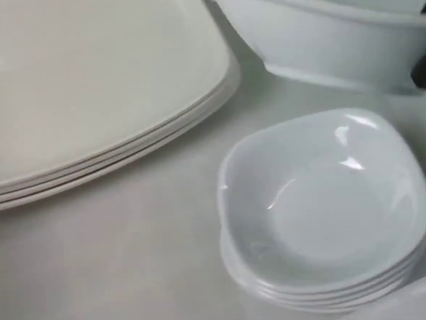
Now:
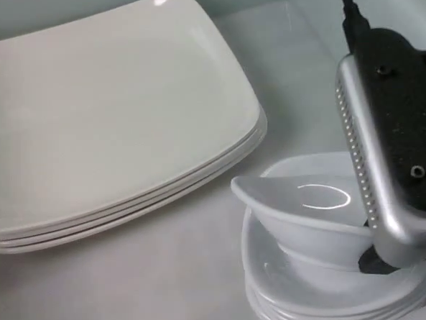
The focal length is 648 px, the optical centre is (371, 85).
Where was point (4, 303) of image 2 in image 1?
out of view
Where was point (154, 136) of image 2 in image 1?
[118, 87]
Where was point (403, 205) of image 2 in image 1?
moved
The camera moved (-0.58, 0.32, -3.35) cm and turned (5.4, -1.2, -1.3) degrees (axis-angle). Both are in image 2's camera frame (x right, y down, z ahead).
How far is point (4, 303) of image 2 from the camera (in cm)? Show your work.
Same point in image 1: out of view, so can't triangulate
Estimated depth ≈ 46.6 cm
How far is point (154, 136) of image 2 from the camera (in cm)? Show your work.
Same point in image 1: (118, 87)
Lens distortion: small
Corrected for the turn = (118, 87) rotated by (-5.4, 1.2, 1.3) degrees = (132, 142)
Parallax in x = 132 − 154 = -22 px
Pixels from centre = 132 − 371 = -239 px
Depth = (focal length × move right − pixels from centre × move ahead) ÷ parallax = (648 × (-0.58) − (-239) × (-3.35)) ÷ (-22) = (-375.84 − 800.65) ÷ (-22) = -1176.49 ÷ (-22) = 53.5 cm
